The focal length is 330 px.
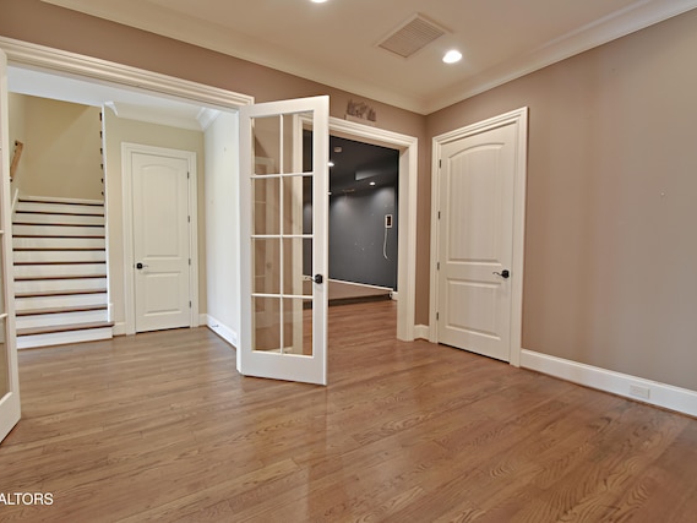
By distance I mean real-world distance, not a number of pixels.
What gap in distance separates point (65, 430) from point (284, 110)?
9.06ft

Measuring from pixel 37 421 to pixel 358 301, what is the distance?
525 centimetres

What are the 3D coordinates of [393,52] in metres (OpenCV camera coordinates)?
(0.40, -1.90, 3.03)

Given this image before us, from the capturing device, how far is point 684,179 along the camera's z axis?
239cm

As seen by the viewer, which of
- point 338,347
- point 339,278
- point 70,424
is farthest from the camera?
point 339,278

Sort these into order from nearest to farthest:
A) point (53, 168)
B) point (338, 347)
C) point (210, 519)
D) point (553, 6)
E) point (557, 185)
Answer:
point (210, 519)
point (553, 6)
point (557, 185)
point (338, 347)
point (53, 168)

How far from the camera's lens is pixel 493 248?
3.49 m

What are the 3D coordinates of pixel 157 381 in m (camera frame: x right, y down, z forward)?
(-1.66, 1.04, 2.79)

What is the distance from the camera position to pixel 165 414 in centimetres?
224

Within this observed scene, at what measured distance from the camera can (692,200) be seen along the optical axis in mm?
2361

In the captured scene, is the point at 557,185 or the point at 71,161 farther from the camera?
the point at 71,161

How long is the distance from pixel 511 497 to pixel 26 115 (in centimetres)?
888

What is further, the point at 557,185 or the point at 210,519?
the point at 557,185

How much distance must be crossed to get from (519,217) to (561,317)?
3.23 feet

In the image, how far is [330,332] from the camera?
4.51m

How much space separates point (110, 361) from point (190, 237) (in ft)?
6.54

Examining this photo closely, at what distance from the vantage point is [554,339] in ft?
10.1

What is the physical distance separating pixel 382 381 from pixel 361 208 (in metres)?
6.33

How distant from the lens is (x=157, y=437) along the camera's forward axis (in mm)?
1977

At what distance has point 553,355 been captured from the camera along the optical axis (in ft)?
10.1

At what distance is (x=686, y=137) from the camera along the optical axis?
238cm

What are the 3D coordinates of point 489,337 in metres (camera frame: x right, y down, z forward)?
(1.47, 0.80, 3.55)
